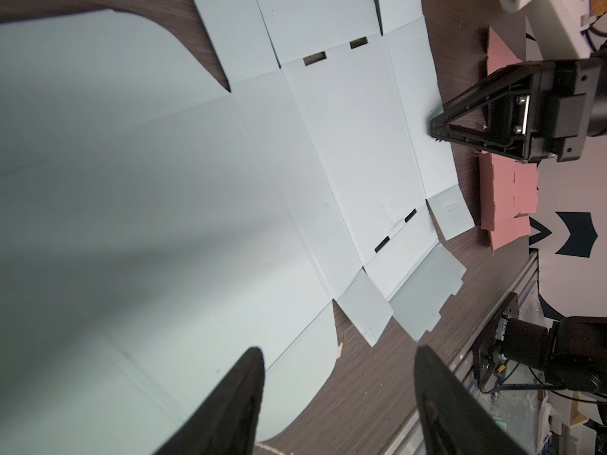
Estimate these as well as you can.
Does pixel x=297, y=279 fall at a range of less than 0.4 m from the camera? Yes
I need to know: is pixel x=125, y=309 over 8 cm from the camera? Yes
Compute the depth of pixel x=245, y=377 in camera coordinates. That's 0.083 m.
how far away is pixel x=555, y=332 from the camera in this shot It's 0.345 m away.
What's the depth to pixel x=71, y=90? It's roughly 0.110 m from the lens.
